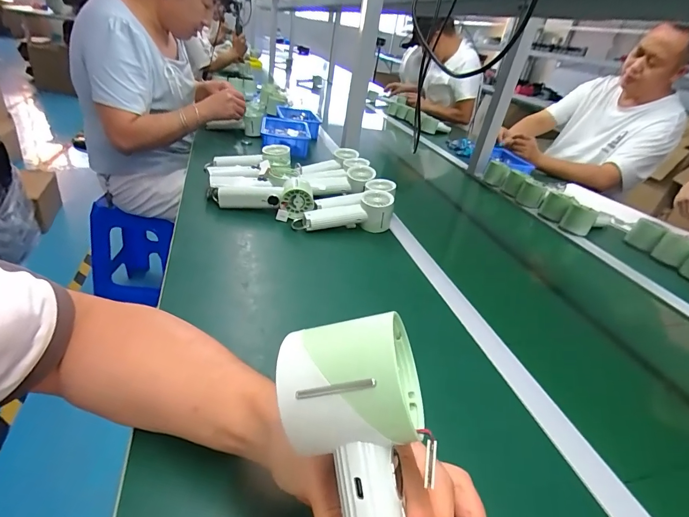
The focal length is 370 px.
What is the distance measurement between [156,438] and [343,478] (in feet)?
0.748

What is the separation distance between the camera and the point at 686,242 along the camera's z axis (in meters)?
0.781

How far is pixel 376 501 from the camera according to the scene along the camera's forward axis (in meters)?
0.163

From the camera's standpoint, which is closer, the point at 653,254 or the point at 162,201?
the point at 653,254

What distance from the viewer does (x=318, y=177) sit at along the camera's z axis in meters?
0.877

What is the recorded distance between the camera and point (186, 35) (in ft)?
3.421

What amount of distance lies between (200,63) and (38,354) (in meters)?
2.209

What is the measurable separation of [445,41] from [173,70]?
160.6 cm

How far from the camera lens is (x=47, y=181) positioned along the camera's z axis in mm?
1875

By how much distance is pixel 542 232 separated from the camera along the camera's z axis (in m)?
1.010

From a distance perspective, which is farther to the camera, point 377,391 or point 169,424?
point 169,424

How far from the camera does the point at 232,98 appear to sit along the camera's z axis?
1.044m

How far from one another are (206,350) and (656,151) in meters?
1.638

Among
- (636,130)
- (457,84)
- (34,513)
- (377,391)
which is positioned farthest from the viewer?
(457,84)

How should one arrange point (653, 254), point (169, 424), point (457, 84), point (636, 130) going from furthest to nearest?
point (457, 84)
point (636, 130)
point (653, 254)
point (169, 424)

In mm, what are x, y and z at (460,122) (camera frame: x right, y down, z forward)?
(675, -789, 2139)

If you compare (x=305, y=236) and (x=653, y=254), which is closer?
(x=305, y=236)

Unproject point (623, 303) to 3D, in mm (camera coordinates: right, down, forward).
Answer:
(739, 118, 977)

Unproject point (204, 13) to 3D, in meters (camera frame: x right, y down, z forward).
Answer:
(-0.381, -0.667, 1.006)

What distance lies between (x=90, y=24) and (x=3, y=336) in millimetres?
940

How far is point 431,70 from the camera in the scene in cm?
208.1

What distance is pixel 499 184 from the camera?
1103 mm

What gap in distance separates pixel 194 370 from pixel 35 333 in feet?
0.420
